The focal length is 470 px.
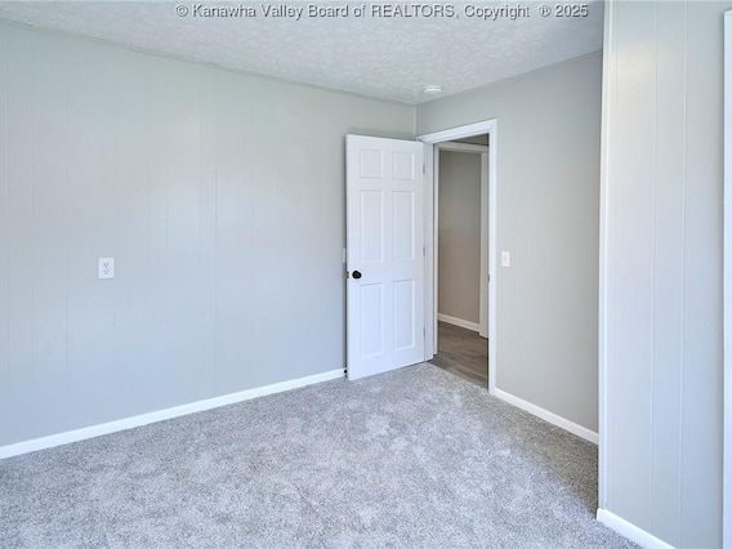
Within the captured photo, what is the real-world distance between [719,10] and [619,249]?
0.91m

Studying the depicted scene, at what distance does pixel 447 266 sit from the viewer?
21.3ft

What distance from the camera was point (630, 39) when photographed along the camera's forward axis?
1.90 m

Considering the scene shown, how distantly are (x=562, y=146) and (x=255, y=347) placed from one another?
2623 millimetres

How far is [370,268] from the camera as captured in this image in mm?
4087

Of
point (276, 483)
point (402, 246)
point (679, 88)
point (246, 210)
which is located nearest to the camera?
point (679, 88)

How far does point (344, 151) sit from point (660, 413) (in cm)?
301

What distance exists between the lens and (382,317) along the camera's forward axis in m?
4.20

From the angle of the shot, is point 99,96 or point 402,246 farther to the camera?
point 402,246

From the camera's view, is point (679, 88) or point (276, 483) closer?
point (679, 88)

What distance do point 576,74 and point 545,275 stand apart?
1.31 m

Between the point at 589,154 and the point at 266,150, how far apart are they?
7.43 ft

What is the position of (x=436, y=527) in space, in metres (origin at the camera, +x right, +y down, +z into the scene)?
(0.31, 1.13, 2.10)

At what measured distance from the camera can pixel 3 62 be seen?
268 cm

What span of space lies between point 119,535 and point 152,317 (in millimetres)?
1458

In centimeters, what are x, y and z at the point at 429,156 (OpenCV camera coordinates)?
(60, -111, 443)

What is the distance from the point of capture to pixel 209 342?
3.46m

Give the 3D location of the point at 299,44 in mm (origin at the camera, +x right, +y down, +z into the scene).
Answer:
(-399, -1390, 2880)

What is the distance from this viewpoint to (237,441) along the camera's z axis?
2967mm

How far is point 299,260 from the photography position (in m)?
3.85

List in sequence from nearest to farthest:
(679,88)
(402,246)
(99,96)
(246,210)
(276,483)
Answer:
(679,88), (276,483), (99,96), (246,210), (402,246)

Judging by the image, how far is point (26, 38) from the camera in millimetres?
2735

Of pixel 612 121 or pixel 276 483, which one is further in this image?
pixel 276 483
